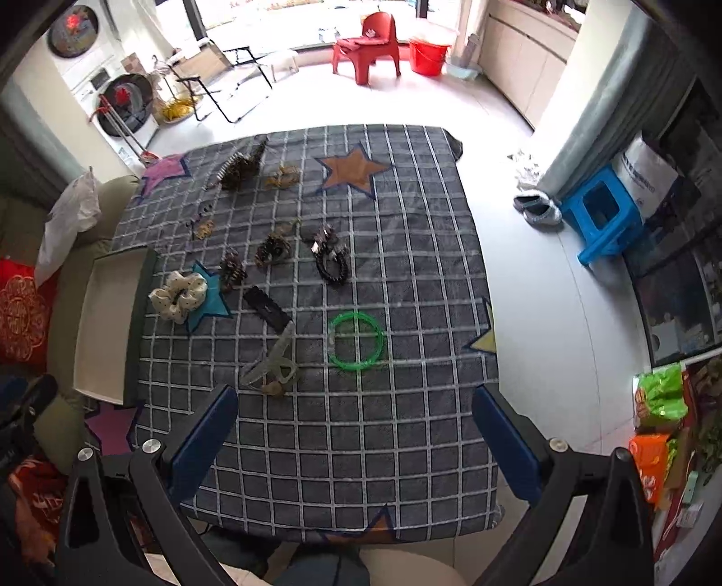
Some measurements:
### For this image, determine the depth of the cream polka-dot fabric scrunchie at (x=178, y=295). Roughly is fine.
~39 cm

### How far away from the viewer does the flat black rectangular hair clip at (x=266, y=310) sit? Roughly is fine.
~39 cm

### Determine the distance from pixel (x=287, y=363) to the flat black rectangular hair clip at (x=266, y=310). Roughly is fine.
~9 cm

### Which of these is closer to the viewer: pixel (x=239, y=246) or pixel (x=498, y=231)?
pixel (x=239, y=246)

### Camera-to-pixel (x=449, y=361) range? Roughly is fine.
~36 cm

